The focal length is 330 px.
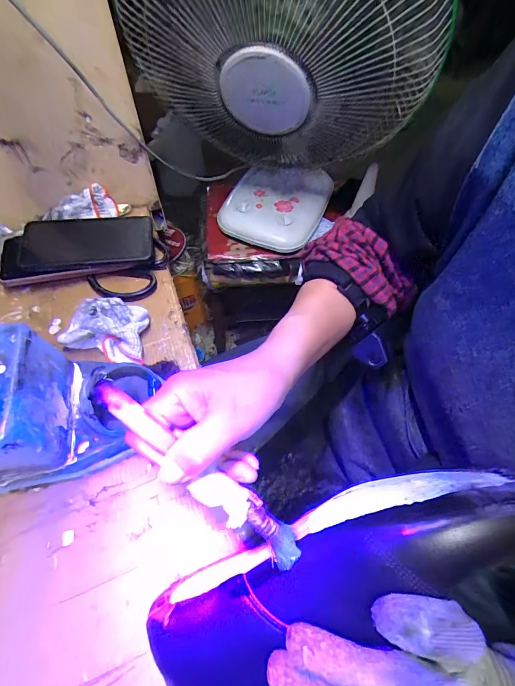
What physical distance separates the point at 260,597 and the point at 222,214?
0.669 m

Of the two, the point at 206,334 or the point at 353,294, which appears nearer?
the point at 353,294

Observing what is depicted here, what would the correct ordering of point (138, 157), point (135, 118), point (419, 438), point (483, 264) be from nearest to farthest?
1. point (483, 264)
2. point (419, 438)
3. point (135, 118)
4. point (138, 157)

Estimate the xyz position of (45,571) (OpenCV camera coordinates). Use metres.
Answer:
(-0.172, 0.186, 0.267)

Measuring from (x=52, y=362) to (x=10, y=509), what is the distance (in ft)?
0.447

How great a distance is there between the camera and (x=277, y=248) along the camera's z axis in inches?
27.01

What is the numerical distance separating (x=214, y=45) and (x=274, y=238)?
34.1 cm

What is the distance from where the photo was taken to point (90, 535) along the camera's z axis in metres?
0.281

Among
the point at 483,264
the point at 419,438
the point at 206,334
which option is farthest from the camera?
the point at 206,334

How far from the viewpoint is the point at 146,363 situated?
0.357 meters

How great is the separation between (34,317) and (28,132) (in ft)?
0.693

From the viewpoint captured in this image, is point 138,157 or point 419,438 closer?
point 419,438

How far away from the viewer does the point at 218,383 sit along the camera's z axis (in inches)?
8.11

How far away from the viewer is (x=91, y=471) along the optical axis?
0.298m

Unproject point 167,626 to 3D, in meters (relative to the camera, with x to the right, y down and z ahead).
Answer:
(-0.057, 0.179, 0.208)

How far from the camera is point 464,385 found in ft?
0.788

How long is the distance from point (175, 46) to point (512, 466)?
0.532 m

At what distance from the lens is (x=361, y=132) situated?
49.1 cm

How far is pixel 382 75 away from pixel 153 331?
0.412 meters

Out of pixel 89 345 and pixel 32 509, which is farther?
pixel 89 345

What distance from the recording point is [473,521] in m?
0.162

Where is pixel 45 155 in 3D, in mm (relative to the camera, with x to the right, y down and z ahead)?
(-257, -228, 399)

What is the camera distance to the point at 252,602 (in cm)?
19.2
